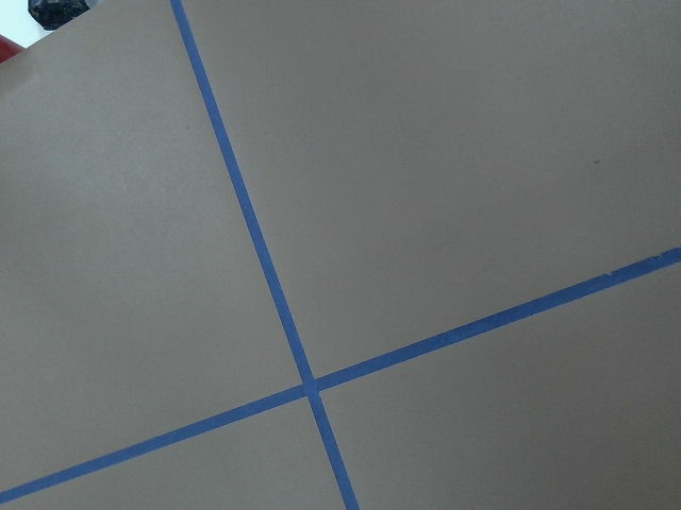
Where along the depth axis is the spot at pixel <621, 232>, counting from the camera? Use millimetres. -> 345 mm.
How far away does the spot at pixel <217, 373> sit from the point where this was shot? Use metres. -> 0.414 m.
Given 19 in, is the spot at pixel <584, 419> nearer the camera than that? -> Yes.
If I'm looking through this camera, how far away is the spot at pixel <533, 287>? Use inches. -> 14.1 in.
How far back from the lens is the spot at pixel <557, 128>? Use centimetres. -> 36.0 cm.
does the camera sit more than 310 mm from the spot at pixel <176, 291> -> Yes.
